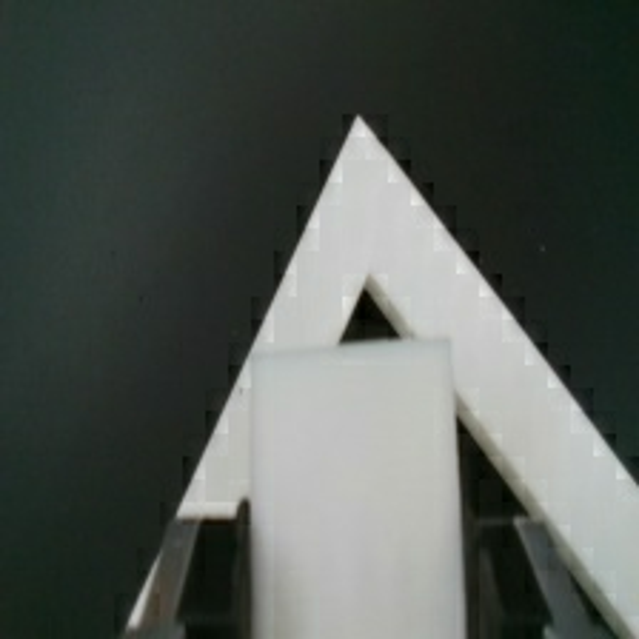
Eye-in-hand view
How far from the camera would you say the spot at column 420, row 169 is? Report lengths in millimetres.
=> ~170 mm.
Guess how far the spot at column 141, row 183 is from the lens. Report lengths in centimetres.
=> ~17.4 cm.
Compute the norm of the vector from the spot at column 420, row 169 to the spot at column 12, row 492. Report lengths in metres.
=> ~0.170 m.
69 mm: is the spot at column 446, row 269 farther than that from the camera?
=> Yes.
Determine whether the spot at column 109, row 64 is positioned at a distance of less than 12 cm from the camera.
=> No.
